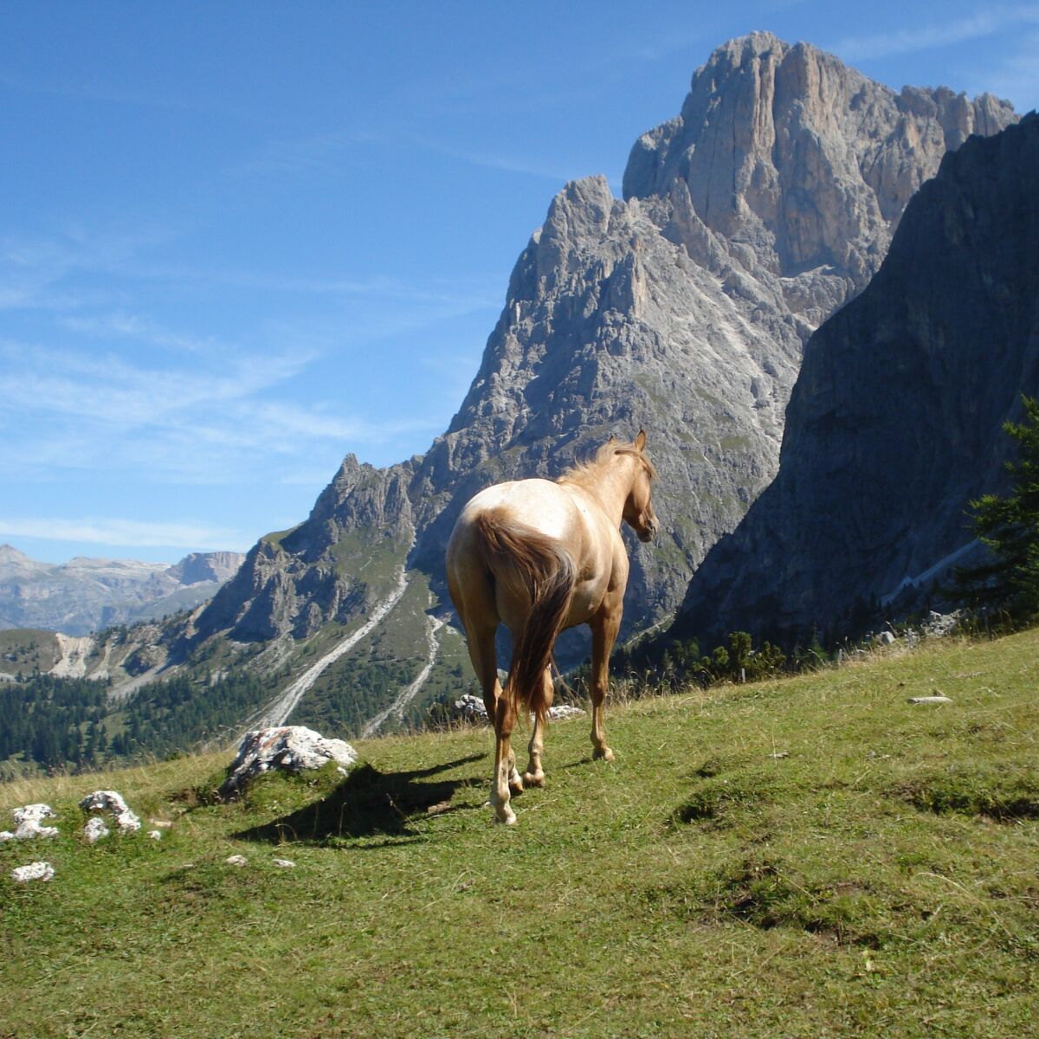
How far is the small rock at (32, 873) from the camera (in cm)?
780.9
